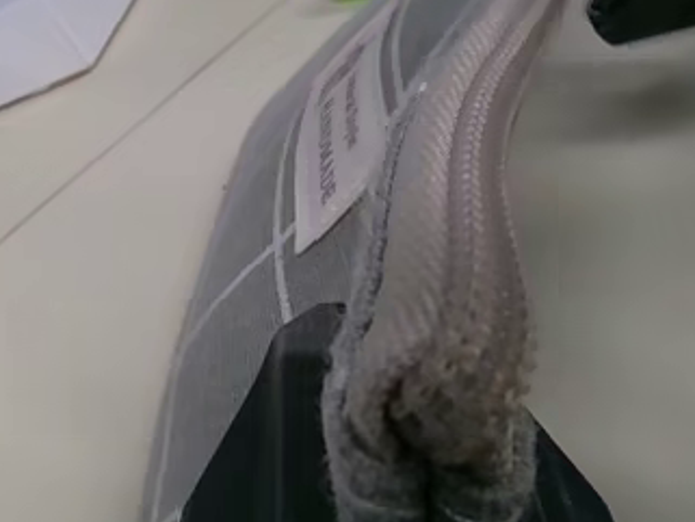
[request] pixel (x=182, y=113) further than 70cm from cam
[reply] No.
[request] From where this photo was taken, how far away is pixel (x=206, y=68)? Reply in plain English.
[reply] Approximately 33.8cm.
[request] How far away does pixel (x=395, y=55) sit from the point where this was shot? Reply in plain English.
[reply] That's 14.9cm.
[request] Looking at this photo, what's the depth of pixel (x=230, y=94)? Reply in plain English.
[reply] Depth: 31.0cm.
